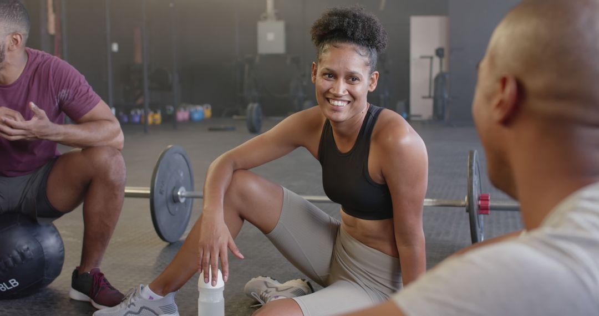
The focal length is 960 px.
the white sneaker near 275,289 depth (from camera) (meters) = 3.570
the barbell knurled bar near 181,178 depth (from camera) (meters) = 4.485
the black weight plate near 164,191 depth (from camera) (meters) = 4.331
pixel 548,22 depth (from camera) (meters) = 1.973
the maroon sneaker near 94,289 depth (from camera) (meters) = 3.613
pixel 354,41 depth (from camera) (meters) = 3.122
